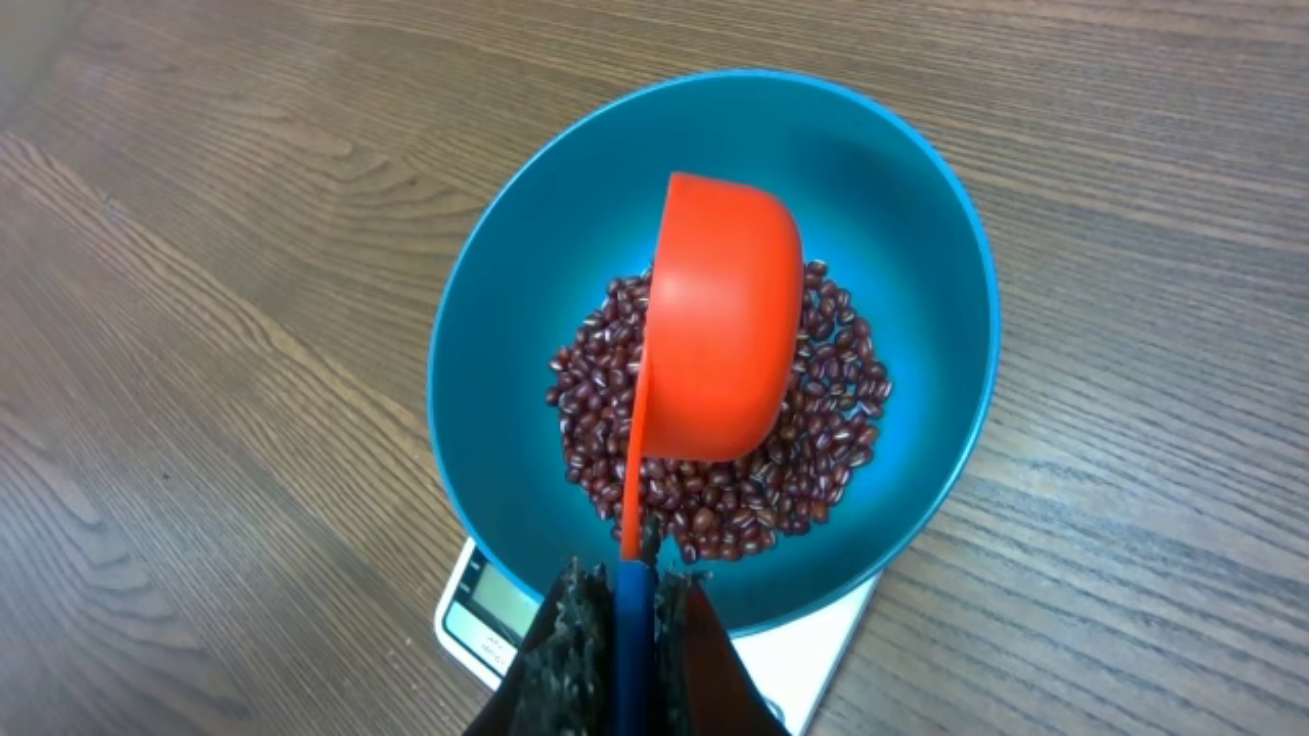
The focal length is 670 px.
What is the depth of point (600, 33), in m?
0.384
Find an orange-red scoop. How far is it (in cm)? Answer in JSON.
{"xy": [729, 266], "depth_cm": 14.0}
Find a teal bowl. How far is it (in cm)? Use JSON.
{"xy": [774, 131], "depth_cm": 21.6}
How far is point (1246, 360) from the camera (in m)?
0.222
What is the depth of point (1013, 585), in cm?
22.7
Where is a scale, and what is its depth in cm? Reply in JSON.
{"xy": [483, 616], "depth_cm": 27.9}
